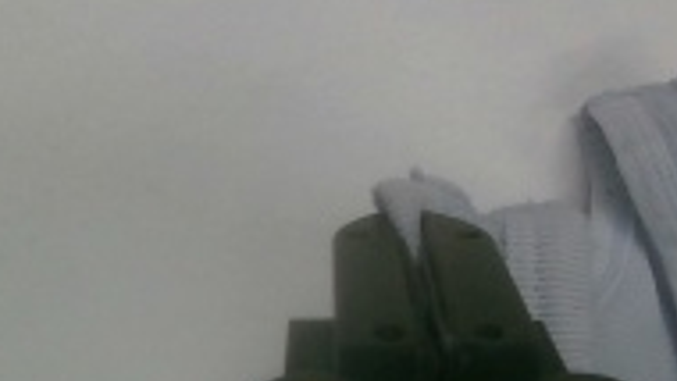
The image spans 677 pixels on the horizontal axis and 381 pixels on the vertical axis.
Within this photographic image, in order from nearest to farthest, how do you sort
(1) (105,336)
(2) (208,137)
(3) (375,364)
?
(3) (375,364) → (1) (105,336) → (2) (208,137)

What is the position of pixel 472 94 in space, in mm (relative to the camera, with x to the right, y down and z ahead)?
(43, -31, 252)

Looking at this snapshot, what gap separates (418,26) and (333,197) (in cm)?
7.0

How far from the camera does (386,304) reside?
88mm

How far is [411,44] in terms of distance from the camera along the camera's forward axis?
25.0 centimetres

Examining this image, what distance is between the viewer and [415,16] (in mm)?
255

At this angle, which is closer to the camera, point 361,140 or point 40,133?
point 40,133

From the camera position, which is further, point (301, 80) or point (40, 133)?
point (301, 80)

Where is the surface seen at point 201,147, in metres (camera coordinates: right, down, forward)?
(-0.037, -0.011, 0.212)

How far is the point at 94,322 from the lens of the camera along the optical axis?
18.5 cm

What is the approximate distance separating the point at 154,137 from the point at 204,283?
0.138 ft

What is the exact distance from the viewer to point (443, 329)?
83mm

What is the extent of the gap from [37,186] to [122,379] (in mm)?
53

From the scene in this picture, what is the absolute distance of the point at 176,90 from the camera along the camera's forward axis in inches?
8.47

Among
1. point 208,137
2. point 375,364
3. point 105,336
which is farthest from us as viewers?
point 208,137

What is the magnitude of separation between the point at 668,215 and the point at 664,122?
1.16 inches

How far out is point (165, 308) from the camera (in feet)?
0.631

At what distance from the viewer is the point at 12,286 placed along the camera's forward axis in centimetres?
18.1

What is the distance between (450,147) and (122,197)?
101mm

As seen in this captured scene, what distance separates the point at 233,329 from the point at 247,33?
8.8cm

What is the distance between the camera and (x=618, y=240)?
0.771 ft

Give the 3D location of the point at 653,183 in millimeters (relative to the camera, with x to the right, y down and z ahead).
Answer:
(95, -2, 233)

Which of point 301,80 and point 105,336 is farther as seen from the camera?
point 301,80
